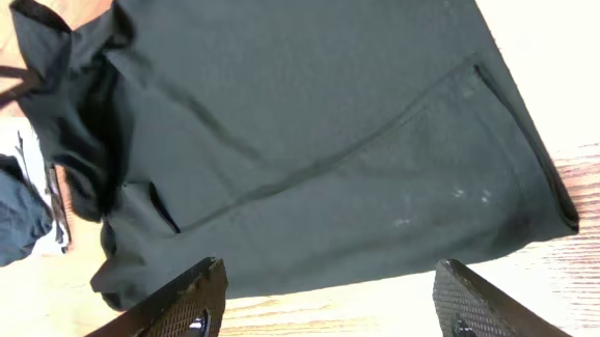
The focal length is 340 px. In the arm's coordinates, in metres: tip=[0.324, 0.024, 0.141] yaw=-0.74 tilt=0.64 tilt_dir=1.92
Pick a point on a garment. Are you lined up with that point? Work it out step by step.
Garment: at (277, 114)
Where the gripper would land if it went straight down: (457, 178)
Offset right in the image ≈ -0.159 m
Offset up in the image ≈ 0.038 m
Image right, in the arm's axes = (cos(yaw), sin(yaw)) = (cos(-0.74), sin(-0.74)) = (0.738, -0.674)
Image up, in the arm's axes = (-sin(yaw), cos(yaw)) = (0.674, 0.738)
Move = offset right × image right + offset up × image up = -0.159 × (0.738, -0.674) + 0.038 × (0.674, 0.738) = (-0.092, 0.135) m
Goal = tip + move = (0.324, 0.024) + (-0.092, 0.135) = (0.232, 0.159) m
Distance to move = √((-0.092)² + 0.135²) = 0.163 m
Lined up (within 0.02 m)? 0.163 ≥ 0.02, so no
